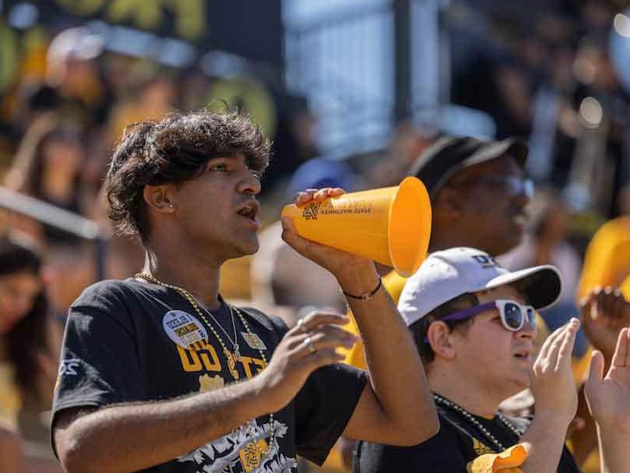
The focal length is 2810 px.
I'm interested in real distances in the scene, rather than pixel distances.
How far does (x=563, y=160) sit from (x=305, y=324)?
71.3 feet

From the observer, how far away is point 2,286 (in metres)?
11.9

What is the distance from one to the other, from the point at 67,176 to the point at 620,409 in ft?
28.5

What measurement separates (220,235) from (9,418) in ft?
23.1

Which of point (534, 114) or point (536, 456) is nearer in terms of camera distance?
point (536, 456)

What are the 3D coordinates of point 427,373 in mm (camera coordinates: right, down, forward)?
(316, 387, 7934)

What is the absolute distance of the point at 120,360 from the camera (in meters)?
5.94

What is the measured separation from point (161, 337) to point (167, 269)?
20.1 inches

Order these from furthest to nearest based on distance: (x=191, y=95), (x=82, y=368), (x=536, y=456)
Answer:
(x=191, y=95) > (x=536, y=456) > (x=82, y=368)

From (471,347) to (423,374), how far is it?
3.64 feet

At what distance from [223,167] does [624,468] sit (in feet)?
6.08

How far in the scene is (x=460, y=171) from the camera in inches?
398

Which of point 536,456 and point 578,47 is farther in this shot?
point 578,47

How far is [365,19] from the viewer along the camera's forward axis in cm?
2816

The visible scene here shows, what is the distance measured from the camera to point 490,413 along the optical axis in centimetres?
778

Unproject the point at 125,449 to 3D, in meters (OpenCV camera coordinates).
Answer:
(-0.37, 0.42, 5.55)

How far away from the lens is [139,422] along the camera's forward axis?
5560mm

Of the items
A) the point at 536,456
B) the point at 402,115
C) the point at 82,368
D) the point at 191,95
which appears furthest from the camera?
the point at 402,115

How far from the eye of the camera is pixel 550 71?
2751cm

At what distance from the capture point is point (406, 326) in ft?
22.4

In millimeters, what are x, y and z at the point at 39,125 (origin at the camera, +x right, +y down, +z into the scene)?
(-1651, -667, 16838)

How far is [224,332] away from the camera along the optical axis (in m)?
6.53

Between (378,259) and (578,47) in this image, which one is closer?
(378,259)
